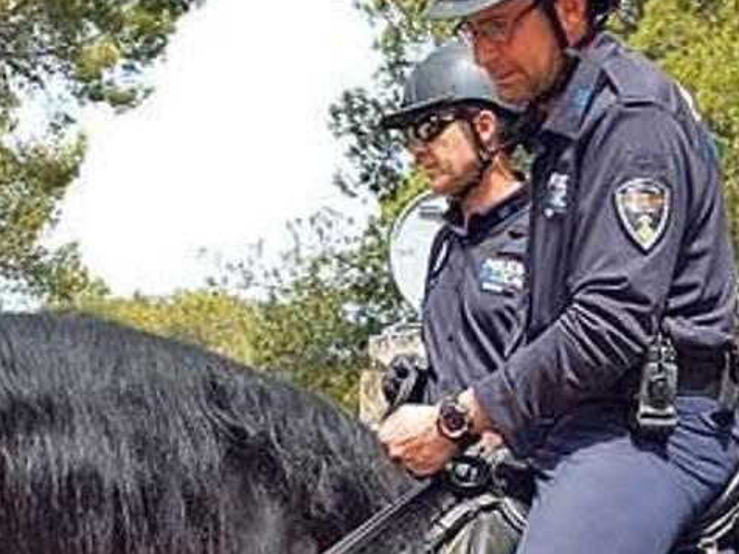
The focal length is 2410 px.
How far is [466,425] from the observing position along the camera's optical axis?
3.35 metres

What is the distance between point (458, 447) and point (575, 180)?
0.41 metres

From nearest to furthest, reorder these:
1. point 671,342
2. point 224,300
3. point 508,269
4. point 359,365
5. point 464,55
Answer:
1. point 671,342
2. point 508,269
3. point 464,55
4. point 359,365
5. point 224,300

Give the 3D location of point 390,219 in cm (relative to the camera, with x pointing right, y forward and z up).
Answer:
(18, 2083, 49)

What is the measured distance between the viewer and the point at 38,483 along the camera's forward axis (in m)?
3.41

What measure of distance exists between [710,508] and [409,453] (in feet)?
1.44

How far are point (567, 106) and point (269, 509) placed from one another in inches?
28.7

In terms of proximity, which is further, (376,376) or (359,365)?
(359,365)

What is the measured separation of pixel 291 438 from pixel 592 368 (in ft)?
1.72

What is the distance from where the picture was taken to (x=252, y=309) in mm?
26607

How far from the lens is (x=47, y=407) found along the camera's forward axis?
3.46 metres

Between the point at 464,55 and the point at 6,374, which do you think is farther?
the point at 464,55

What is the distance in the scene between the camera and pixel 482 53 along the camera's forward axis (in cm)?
353

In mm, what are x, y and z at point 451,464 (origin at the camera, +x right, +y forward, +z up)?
(117, 3480, -271)

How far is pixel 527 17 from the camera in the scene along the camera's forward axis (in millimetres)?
3438

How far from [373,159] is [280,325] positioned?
237 centimetres

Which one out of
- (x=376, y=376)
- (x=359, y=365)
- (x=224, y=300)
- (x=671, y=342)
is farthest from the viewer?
(x=224, y=300)

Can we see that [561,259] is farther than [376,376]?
No

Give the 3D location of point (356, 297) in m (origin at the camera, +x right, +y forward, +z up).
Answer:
(-0.13, 24.45, -0.20)

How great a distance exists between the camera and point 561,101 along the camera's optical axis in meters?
3.41

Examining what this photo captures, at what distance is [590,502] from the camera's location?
3.28 metres

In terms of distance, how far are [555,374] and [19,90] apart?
53.6ft

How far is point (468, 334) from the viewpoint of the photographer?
12.9 feet
